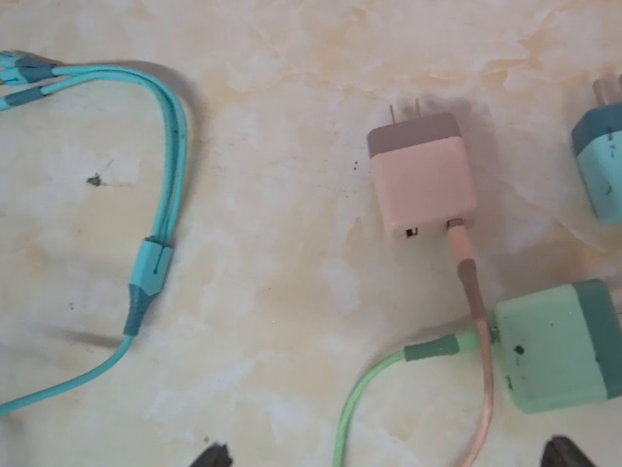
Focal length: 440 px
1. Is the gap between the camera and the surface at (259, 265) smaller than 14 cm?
No.
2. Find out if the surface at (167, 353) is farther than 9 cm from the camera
Yes.
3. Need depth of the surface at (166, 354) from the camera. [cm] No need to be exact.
Approx. 22 cm.
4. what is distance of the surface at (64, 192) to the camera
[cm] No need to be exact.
Approx. 25 cm.
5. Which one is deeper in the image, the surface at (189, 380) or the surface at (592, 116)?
The surface at (189, 380).
